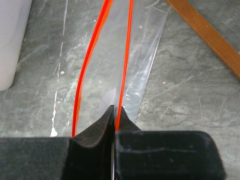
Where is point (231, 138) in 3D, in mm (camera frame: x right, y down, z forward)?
(168, 73, 241)

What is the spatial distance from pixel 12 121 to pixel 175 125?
347 millimetres

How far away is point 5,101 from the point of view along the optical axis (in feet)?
1.232

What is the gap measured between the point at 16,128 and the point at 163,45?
35.4cm

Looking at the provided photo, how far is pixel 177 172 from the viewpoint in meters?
0.028

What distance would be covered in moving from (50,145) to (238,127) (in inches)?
11.22

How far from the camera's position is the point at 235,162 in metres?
0.238

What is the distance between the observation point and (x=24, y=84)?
0.361 m

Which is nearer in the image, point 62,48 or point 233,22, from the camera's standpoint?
point 233,22

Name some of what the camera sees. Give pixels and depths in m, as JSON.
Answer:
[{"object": "rack", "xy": [223, 52], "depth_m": 0.229}]

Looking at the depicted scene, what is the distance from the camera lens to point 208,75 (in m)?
0.254

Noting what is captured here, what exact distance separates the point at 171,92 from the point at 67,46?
0.224 m

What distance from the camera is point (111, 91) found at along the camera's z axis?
0.301m

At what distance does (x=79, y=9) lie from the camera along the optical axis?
1.081ft

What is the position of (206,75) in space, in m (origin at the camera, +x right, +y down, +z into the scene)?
(0.137, -0.022, 0.255)

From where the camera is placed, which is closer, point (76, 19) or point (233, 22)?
point (233, 22)

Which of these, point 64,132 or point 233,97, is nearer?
point 233,97

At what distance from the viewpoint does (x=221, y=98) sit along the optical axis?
24.7cm
